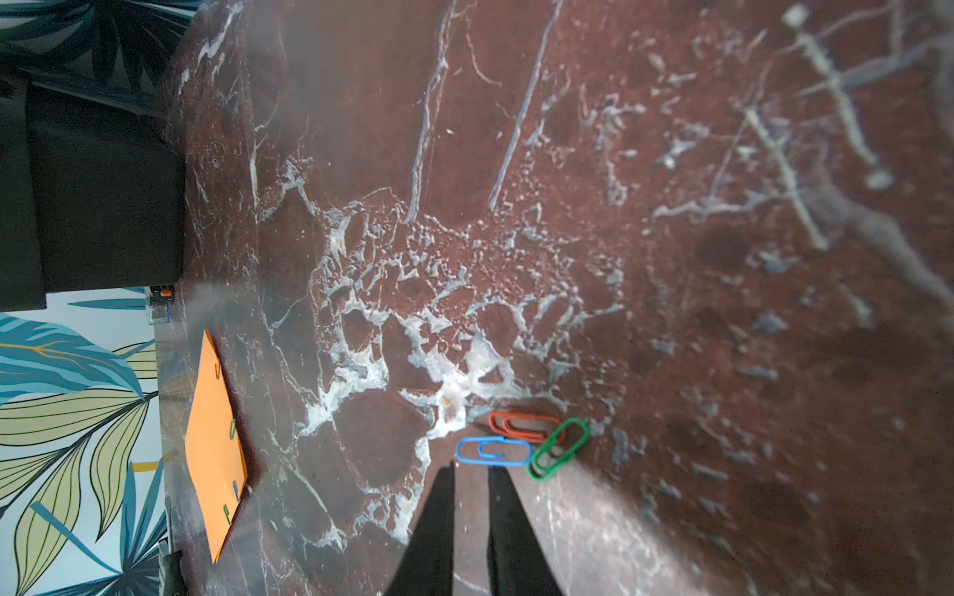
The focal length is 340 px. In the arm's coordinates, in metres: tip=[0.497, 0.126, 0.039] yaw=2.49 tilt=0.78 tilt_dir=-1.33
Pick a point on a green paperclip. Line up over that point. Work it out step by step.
Green paperclip: at (538, 473)
Where the gripper would land: (514, 452)
Offset right in the image ≈ 0.009 m
Offset up in the image ≈ -0.004 m
Image right, in the arm's axes = (cos(yaw), sin(yaw)) = (cos(2.49), sin(2.49)) = (-0.795, 0.606)
Image up, in the arm's axes = (-sin(yaw), cos(yaw)) = (-0.606, -0.795)
Move = offset right · image right + offset up · image up = 0.009 · (-0.795, 0.606) + (-0.004) · (-0.606, -0.795) = (-0.005, 0.009) m
New position = tip + move = (0.497, 0.126) + (-0.005, 0.009) = (0.492, 0.135) m
Distance to move = √((-0.005)² + 0.009²) = 0.010 m
Lined up already (within 0.02 m)? 0.010 < 0.02, so yes
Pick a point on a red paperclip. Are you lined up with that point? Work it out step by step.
Red paperclip: at (531, 435)
Where the gripper would land: (514, 452)
Offset right in the image ≈ 0.007 m
Offset up in the image ≈ 0.007 m
Image right, in the arm's axes = (cos(yaw), sin(yaw)) = (cos(2.49), sin(2.49)) = (-0.795, 0.606)
Image up, in the arm's axes = (-sin(yaw), cos(yaw)) = (-0.606, -0.795)
Move = offset right · image right + offset up · image up = 0.007 · (-0.795, 0.606) + 0.007 · (-0.606, -0.795) = (-0.010, -0.001) m
New position = tip + move = (0.497, 0.126) + (-0.010, -0.001) = (0.487, 0.125) m
Distance to move = √((-0.010)² + (-0.001)²) = 0.010 m
Lined up (within 0.02 m)? 0.010 < 0.02, so yes
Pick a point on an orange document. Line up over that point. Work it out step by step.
Orange document: at (213, 448)
Where the gripper would land: (514, 452)
Offset right in the image ≈ -0.362 m
Offset up in the image ≈ -0.101 m
Image right, in the arm's axes = (cos(yaw), sin(yaw)) = (cos(2.49), sin(2.49)) = (-0.795, 0.606)
Image up, in the arm's axes = (-sin(yaw), cos(yaw)) = (-0.606, -0.795)
Move = offset right · image right + offset up · image up = -0.362 · (-0.795, 0.606) + (-0.101) · (-0.606, -0.795) = (0.349, -0.139) m
New position = tip + move = (0.497, 0.126) + (0.349, -0.139) = (0.846, -0.013) m
Distance to move = √(0.349² + (-0.139)²) = 0.376 m
Lined up already (within 0.02 m)? 0.376 ≥ 0.02, so no
